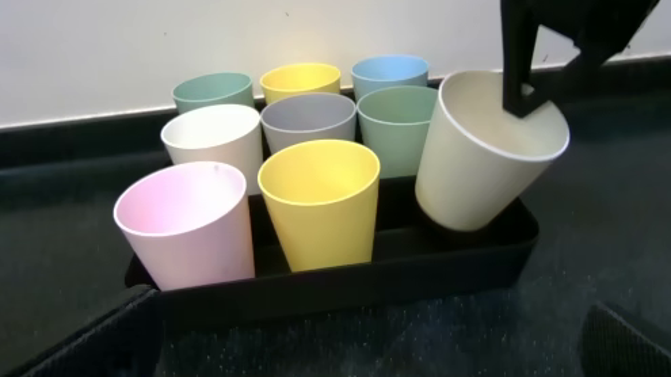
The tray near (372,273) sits 26.9 cm from the camera.
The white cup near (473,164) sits 24.7 cm from the camera.
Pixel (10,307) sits 32.1 cm from the camera.
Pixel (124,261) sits 35.4 cm from the camera.
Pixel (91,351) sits 7.7 cm from the camera.
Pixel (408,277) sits 27.3 cm from the camera.
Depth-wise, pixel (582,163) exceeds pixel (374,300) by 13.4 cm.
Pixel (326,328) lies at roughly 27.9 cm from the camera.
